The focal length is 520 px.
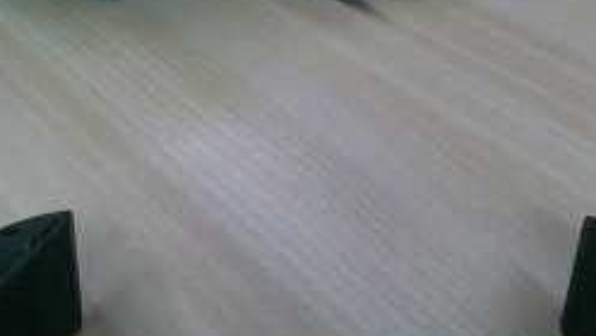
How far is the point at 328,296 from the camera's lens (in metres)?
0.101

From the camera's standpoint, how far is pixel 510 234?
0.360 ft

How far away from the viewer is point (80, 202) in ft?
0.355

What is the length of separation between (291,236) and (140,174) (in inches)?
1.41

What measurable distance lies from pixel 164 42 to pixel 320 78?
40 mm

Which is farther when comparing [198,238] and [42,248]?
[198,238]

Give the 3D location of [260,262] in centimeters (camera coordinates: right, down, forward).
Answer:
(-0.8, 1.9, 10.4)

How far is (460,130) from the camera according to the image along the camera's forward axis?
0.400ft

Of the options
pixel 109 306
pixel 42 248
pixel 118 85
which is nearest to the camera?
pixel 42 248

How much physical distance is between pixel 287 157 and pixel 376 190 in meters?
0.021

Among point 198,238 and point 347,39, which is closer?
point 198,238

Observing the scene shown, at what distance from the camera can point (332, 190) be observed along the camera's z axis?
0.112m

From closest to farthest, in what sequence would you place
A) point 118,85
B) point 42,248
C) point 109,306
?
1. point 42,248
2. point 109,306
3. point 118,85

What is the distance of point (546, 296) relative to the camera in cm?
10.3

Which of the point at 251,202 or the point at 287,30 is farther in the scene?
the point at 287,30

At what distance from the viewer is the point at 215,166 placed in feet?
0.374

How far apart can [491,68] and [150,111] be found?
0.273 ft

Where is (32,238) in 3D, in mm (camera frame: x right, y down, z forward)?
(-34, 9, 64)

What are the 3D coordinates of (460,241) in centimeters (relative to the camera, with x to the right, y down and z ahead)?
(3.3, 1.5, 10.8)

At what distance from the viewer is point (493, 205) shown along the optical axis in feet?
0.370

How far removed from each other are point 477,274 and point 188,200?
6.1 cm

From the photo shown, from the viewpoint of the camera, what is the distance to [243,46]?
132 mm

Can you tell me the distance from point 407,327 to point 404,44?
0.071 m
